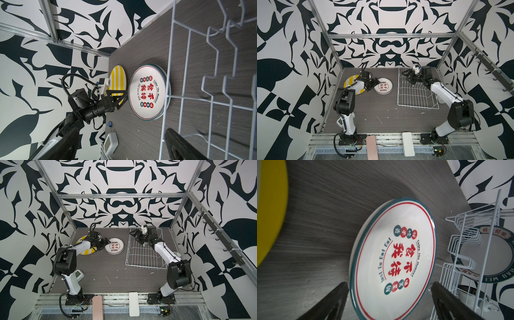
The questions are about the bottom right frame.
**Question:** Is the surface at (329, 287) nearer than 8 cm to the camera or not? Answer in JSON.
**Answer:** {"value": false}

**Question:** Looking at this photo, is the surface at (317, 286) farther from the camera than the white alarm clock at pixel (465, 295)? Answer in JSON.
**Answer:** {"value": false}

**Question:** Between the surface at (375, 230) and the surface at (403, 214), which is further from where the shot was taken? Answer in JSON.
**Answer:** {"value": "surface at (403, 214)"}

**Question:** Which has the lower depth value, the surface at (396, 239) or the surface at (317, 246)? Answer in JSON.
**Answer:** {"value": "surface at (317, 246)"}

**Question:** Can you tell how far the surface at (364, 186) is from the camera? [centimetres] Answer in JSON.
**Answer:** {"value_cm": 12.9}

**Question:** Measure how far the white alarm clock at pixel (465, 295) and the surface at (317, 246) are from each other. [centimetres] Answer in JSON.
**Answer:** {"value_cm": 64.2}

